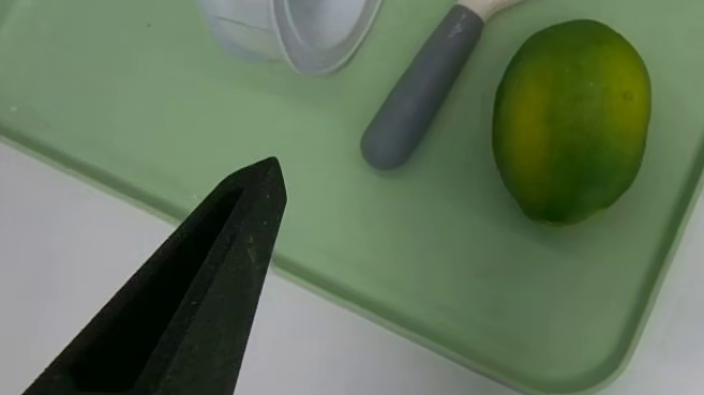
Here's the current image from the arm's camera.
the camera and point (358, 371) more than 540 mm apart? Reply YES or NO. NO
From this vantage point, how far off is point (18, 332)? Roughly 38.7 cm.
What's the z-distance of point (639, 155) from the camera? Somewhere near 25.8 cm.
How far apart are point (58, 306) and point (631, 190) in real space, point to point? The distance is about 29.0 cm.
